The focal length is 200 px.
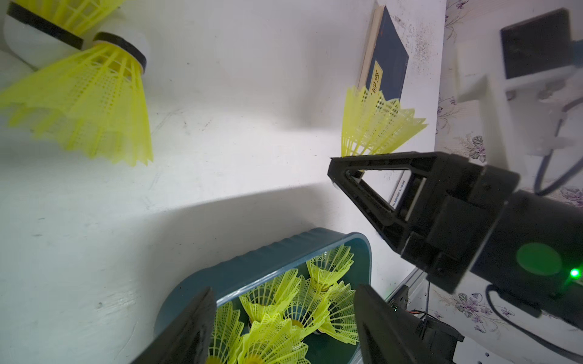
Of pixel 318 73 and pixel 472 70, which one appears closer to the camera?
pixel 472 70

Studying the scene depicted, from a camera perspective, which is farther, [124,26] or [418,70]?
[418,70]

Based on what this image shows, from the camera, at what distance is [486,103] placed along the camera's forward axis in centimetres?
12.5

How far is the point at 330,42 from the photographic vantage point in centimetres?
26.2

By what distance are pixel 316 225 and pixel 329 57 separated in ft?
0.688

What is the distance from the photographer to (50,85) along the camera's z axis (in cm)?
9.0

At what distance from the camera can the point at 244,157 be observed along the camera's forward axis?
0.201m

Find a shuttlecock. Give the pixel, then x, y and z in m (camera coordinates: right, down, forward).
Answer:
[375,126], at (0.072, -0.041, 0.168)

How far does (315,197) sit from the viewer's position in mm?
276

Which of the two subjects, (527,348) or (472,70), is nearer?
(472,70)

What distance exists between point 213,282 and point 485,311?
2.729ft

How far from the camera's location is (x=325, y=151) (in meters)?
0.279

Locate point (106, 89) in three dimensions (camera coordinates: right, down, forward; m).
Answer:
(-0.091, -0.042, 0.102)

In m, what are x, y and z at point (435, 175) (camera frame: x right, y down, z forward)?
(0.090, -0.002, 0.125)

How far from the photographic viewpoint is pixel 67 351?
0.136 metres

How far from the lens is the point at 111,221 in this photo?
0.468ft

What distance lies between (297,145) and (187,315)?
0.640 feet

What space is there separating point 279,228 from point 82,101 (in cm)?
19.3
